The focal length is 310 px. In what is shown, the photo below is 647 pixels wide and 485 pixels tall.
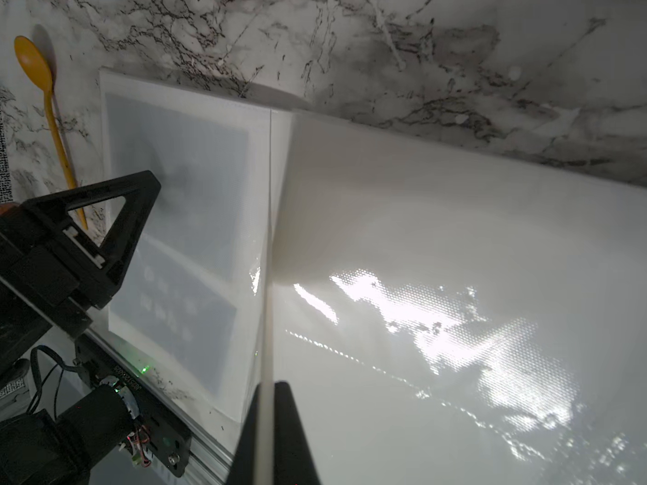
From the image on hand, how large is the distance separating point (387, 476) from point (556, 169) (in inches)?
7.41

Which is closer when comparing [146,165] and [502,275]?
[502,275]

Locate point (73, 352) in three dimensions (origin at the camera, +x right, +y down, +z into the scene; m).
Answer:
(-0.342, 0.141, 0.379)

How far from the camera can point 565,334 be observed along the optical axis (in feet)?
0.503

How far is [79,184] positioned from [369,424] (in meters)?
0.338

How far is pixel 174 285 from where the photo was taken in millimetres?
245

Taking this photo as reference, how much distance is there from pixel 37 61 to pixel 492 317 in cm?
40.8

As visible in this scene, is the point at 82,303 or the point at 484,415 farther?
the point at 484,415

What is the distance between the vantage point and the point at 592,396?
157 mm

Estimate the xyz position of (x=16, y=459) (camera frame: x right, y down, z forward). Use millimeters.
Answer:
(-266, 177, 236)

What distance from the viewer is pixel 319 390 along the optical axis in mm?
213

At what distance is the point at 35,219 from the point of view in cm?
14.0

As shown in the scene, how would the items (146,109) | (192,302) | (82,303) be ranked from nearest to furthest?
(82,303) < (146,109) < (192,302)

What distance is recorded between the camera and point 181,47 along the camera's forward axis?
0.647 feet

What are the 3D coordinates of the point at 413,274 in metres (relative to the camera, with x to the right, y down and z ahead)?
(0.044, 0.015, 0.169)

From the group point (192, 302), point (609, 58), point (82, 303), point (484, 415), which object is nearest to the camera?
point (609, 58)

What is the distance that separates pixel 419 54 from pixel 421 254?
89 millimetres

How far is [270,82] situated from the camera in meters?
0.180

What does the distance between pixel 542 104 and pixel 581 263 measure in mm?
63

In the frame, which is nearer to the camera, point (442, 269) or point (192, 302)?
point (442, 269)

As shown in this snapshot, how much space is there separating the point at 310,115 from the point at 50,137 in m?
0.312

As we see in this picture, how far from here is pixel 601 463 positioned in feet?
0.539

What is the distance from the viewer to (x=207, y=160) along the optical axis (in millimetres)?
200
